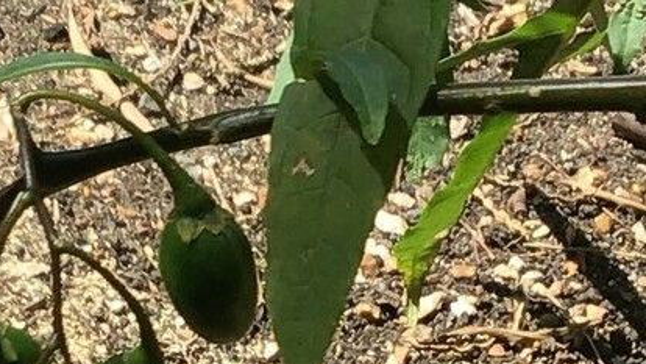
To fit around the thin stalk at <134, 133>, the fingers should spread 0.2 centimeters.
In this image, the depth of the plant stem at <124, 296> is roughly 41.1 centimeters.
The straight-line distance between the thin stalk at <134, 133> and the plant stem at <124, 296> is 4.9 centimeters.
